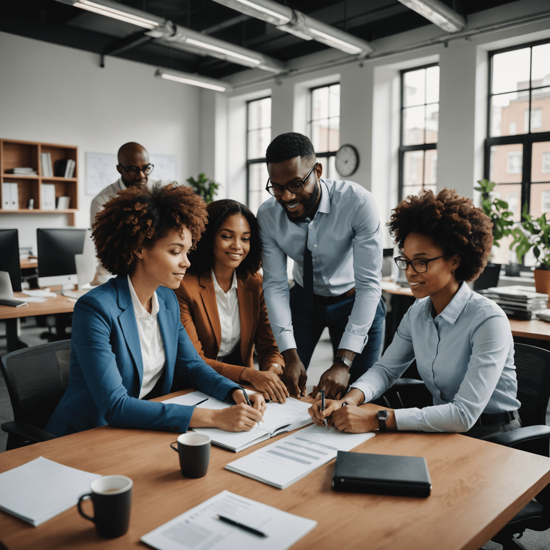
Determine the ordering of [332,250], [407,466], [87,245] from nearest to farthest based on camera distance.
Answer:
[407,466], [332,250], [87,245]

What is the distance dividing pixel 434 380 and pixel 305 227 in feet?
2.68

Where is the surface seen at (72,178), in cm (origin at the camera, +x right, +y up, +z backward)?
(-274, 130, -656)

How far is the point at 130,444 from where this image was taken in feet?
3.94

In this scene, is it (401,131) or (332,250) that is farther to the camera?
(401,131)

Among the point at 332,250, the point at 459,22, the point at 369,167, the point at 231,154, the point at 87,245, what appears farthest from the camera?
the point at 231,154

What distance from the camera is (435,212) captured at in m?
1.51

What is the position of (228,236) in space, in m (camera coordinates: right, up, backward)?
(-0.19, 0.16, -1.99)

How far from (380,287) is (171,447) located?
3.56ft

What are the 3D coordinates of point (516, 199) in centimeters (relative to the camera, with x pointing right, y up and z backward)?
(264, 82, -530)

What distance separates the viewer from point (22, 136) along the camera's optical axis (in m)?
6.23

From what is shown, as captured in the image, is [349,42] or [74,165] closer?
[349,42]

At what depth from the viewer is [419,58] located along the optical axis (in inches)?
222

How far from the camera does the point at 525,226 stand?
11.4ft

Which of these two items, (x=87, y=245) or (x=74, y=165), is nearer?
(x=87, y=245)

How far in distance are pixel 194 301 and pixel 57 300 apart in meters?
1.94

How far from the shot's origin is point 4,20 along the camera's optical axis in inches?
230

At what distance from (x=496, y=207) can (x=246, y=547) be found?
441 centimetres

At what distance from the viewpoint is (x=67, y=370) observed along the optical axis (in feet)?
5.63

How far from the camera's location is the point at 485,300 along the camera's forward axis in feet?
4.94

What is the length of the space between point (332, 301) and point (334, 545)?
139 centimetres

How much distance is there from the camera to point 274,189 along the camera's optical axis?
182cm

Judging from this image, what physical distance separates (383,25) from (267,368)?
5.26 meters
